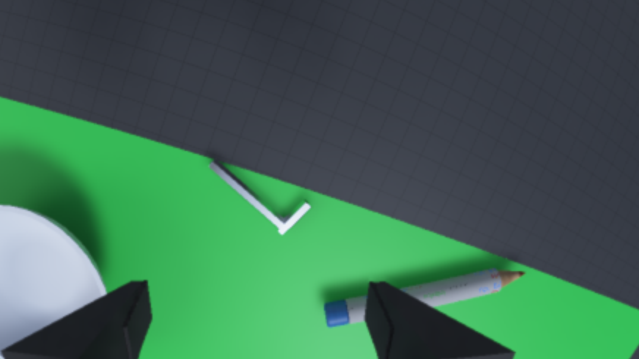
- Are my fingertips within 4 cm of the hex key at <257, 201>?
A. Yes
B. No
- B. No
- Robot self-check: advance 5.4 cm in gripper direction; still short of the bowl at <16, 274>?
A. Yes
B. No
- A. Yes
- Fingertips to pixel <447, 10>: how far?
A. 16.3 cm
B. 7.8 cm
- A. 16.3 cm
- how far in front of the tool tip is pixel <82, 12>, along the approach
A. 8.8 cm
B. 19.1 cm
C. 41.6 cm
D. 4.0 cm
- A. 8.8 cm
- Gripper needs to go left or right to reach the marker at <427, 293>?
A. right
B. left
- A. right
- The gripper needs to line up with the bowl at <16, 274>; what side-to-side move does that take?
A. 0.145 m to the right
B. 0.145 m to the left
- B. 0.145 m to the left
